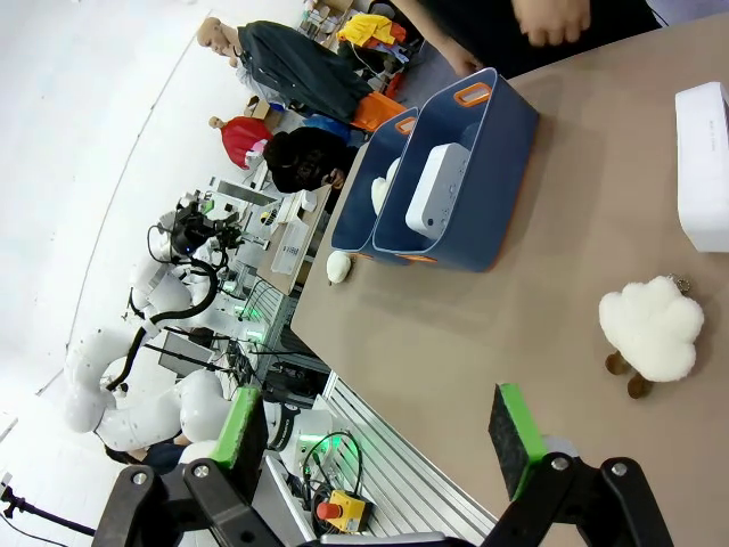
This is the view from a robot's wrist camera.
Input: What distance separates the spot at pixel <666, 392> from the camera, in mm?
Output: around 263 mm
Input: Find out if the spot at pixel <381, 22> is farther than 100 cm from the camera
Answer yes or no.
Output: yes
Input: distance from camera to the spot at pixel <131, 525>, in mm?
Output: around 69 mm
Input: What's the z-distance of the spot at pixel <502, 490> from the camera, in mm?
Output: around 372 mm
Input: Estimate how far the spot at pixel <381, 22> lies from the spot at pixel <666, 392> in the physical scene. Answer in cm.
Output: around 330 cm
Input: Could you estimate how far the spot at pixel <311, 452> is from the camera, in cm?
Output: around 100 cm
